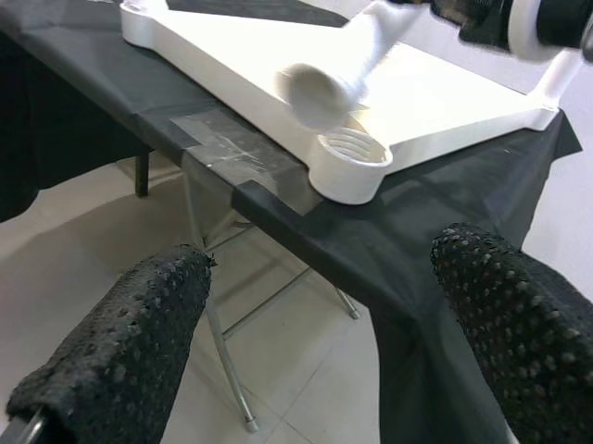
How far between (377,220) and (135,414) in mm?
212

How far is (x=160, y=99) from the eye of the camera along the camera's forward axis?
0.327m

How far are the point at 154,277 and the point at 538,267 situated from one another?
0.248 feet

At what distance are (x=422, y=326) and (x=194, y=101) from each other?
0.888ft

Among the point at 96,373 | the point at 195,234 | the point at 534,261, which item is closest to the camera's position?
the point at 96,373

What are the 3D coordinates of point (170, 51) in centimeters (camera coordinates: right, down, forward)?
(-14.1, -18.0, 40.0)

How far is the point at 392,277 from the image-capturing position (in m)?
0.211

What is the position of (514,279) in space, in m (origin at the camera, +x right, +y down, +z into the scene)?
(0.040, 0.011, 0.071)

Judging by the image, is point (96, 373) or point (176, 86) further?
point (176, 86)

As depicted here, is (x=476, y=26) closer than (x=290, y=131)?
Yes

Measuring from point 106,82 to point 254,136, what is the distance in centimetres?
14.3

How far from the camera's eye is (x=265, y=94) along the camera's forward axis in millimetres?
317

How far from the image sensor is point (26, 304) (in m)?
0.851

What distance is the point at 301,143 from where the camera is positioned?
0.983 feet

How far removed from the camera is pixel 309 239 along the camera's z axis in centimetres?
22.9

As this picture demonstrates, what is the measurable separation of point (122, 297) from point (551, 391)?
0.243 feet

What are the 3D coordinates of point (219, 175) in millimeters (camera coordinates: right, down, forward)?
(-57, -31, 260)

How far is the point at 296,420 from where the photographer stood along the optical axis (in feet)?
2.696

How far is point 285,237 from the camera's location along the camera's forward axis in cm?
23.9

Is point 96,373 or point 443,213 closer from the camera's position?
point 96,373

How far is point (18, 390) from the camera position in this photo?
54 millimetres

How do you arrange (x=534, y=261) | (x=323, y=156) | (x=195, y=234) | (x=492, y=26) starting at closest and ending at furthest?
1. (x=534, y=261)
2. (x=492, y=26)
3. (x=323, y=156)
4. (x=195, y=234)

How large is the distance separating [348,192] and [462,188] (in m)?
0.149
